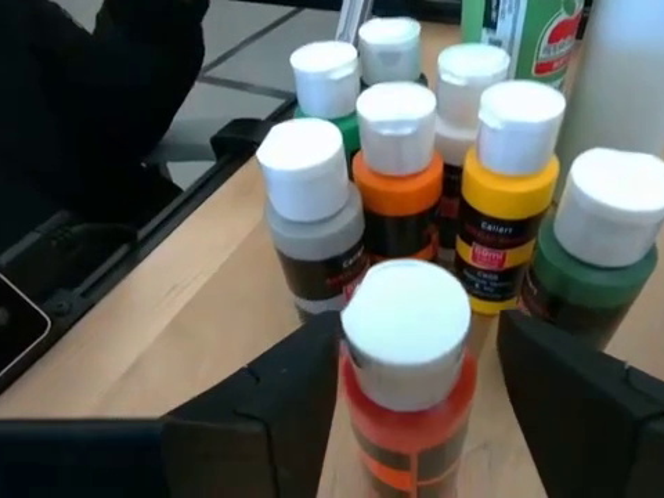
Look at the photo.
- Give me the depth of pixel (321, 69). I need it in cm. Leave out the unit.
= 17.3
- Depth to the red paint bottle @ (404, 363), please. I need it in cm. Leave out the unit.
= 8.4
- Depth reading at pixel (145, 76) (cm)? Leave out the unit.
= 51.8
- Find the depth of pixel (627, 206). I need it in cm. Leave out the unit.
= 10.6
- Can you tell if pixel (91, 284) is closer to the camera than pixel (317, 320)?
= no
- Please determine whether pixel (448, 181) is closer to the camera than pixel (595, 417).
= no
